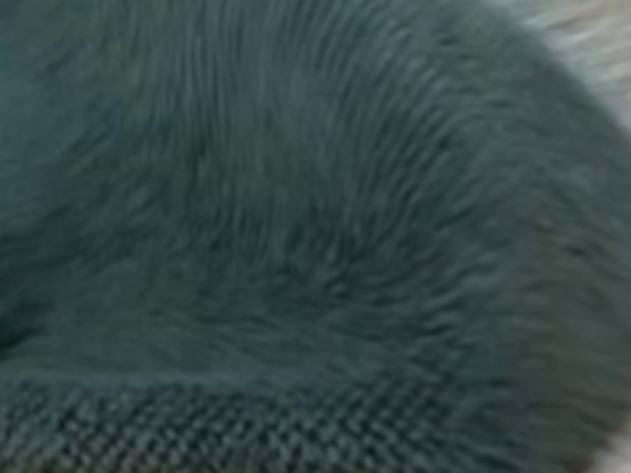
Tell me how far into the scene the spot at pixel (13, 4) sits, measured from the camera. No need to be exact. ~17 cm
please estimate depth for the spot at pixel (37, 130)
No need to be exact. ~17 cm
How distant is the spot at pixel (145, 89) from the spot at pixel (19, 102)? No need to be exact. ~2 cm
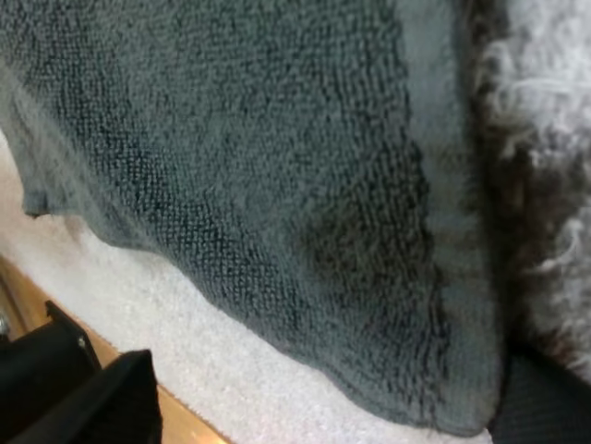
Tell me how far into the scene the spot at pixel (369, 92) sits, measured from the camera. No need to be exact. ~10 cm
please estimate depth for the spot at pixel (555, 259)
No need to be exact. ~10 cm
How distant is the spot at pixel (281, 144) from the spot at pixel (369, 92)? No need to be exact. ~3 cm
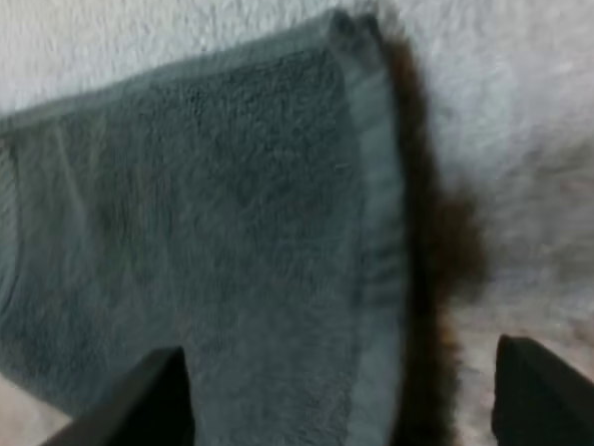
Tell me how far into the scene the spot at pixel (386, 53) sits, measured from the camera. No need to be exact. ~17 cm
please estimate depth for the spot at pixel (412, 36)
No need to be exact. ~17 cm
How distant is the spot at pixel (9, 194) from the spot at pixel (2, 86)? No need to be exact. ~6 cm
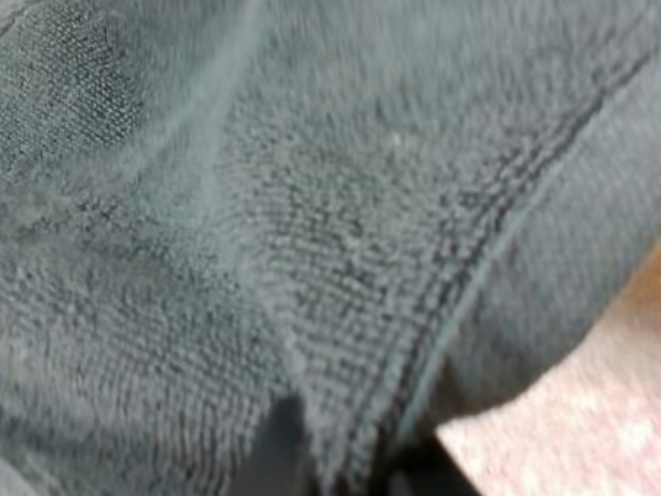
Tell me how far into the scene the spot at pixel (617, 366) sits, measured from the camera. No need to be exact. ~27 cm
please estimate depth for the spot at pixel (531, 477)
No need to be exact. ~29 cm
How distant is the spot at pixel (617, 482) from the spot at pixel (617, 366)? No need to be exact. ~4 cm
